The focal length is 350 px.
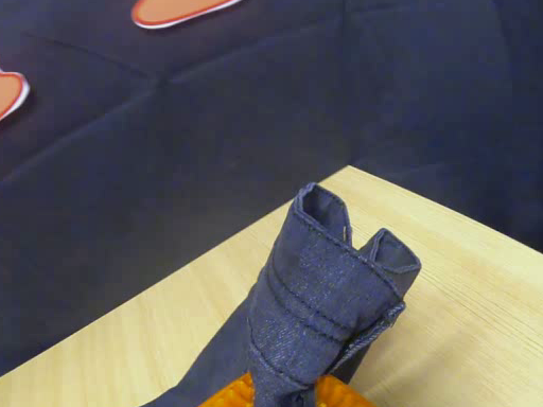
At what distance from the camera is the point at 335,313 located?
4.11 inches

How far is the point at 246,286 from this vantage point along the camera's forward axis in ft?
1.44

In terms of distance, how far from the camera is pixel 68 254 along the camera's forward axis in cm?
42.7

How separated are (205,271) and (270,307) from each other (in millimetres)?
404

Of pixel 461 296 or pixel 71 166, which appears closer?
pixel 461 296

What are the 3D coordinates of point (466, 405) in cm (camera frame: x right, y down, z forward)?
(16.1, 18.4, 19.7)

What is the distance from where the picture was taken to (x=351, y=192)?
0.55 meters

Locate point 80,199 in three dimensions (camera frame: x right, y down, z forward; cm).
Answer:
(-25.5, -1.1, 40.2)

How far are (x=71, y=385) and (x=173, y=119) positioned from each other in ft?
1.52

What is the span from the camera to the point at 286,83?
1.482ft

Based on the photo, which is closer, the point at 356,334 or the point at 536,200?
the point at 356,334

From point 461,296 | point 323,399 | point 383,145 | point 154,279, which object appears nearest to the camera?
point 323,399

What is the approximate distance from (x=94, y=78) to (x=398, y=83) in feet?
1.51

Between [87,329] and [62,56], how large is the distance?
0.48m

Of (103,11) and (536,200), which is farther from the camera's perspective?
(536,200)

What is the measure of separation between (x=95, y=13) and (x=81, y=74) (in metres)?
0.09

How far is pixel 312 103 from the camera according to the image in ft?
1.60

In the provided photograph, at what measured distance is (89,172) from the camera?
0.39 meters

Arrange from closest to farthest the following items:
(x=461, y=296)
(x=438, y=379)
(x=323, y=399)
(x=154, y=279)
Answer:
(x=323, y=399), (x=438, y=379), (x=461, y=296), (x=154, y=279)

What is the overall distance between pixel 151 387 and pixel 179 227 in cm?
26.1

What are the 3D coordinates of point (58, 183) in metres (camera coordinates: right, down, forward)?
(-0.275, -0.035, 0.379)

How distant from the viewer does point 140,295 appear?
1.673 feet

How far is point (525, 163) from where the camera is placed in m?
0.57
